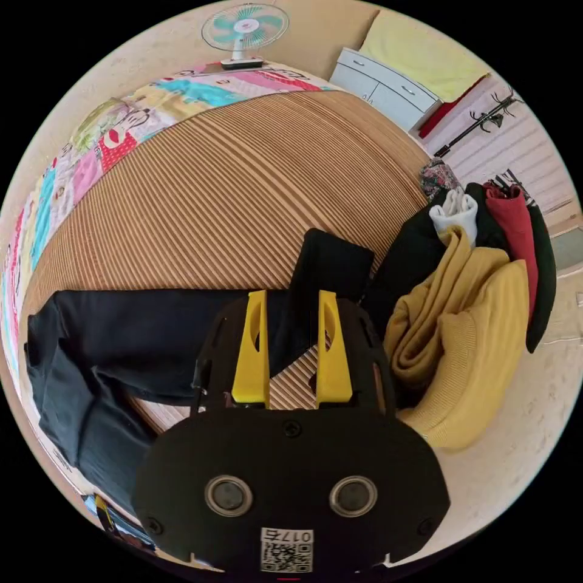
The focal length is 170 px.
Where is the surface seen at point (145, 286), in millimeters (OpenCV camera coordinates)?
(-224, -15, 203)

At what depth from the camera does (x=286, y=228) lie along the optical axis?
0.247 m

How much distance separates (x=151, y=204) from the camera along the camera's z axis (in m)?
0.221

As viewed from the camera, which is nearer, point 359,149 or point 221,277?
point 221,277

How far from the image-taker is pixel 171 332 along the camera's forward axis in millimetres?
196

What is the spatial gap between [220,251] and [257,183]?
0.139 metres

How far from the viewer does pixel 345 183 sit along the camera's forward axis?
11.28 inches

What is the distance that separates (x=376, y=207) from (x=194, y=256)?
34.1 centimetres

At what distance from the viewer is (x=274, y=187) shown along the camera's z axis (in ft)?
0.835

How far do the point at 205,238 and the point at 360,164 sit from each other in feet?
1.192

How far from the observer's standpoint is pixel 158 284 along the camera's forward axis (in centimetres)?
20.7

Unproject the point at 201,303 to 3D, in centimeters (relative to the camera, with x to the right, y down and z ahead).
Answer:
(-12.1, 1.0, 21.0)

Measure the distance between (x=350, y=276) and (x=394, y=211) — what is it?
0.192 meters

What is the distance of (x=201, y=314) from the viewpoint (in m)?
0.208

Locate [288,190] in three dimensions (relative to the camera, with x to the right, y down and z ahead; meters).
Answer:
(-0.006, -0.182, 0.257)

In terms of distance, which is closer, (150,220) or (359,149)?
(150,220)

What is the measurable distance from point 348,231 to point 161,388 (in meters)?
0.385

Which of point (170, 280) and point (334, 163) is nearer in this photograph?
point (170, 280)

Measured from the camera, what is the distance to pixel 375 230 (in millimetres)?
277

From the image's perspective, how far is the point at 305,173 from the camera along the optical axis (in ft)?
0.894

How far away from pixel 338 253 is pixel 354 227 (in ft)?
0.194
